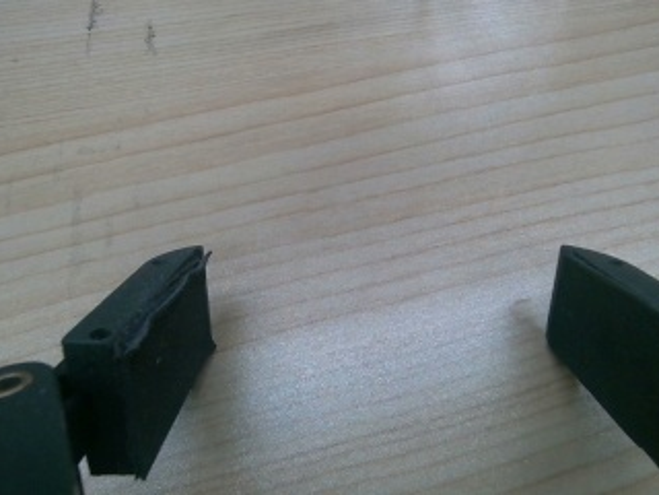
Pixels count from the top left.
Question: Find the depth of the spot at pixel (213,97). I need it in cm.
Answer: About 14.1 centimetres.

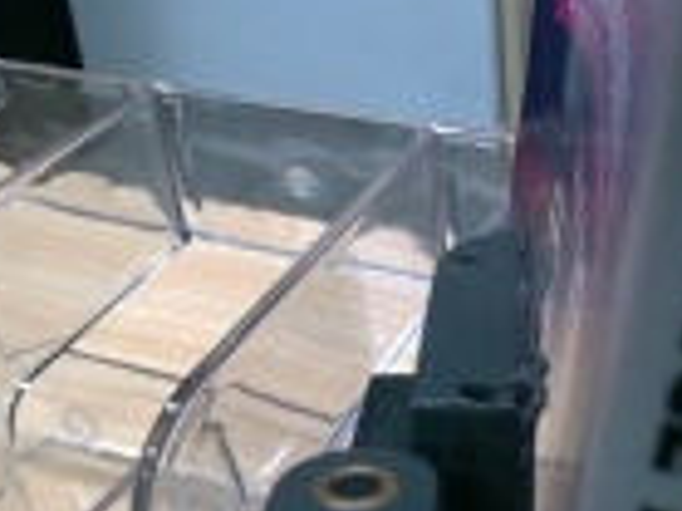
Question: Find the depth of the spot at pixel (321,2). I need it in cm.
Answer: About 175.7 centimetres.

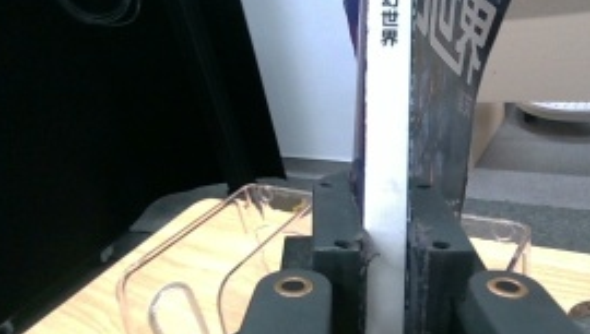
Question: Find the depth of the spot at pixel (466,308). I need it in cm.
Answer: About 7.0 centimetres.

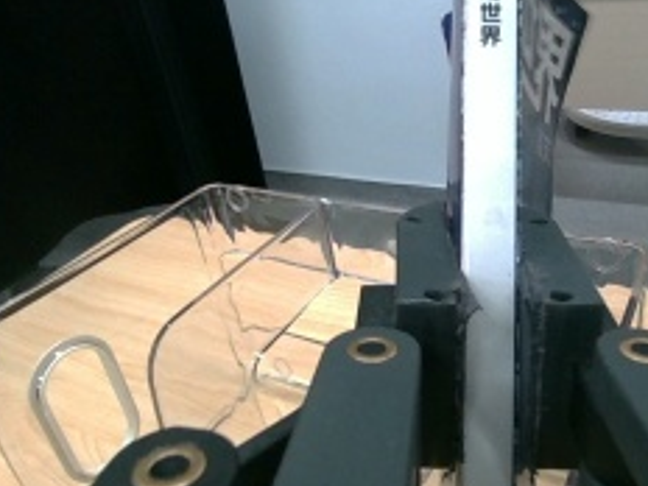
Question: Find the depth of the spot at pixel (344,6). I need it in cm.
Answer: About 164.1 centimetres.

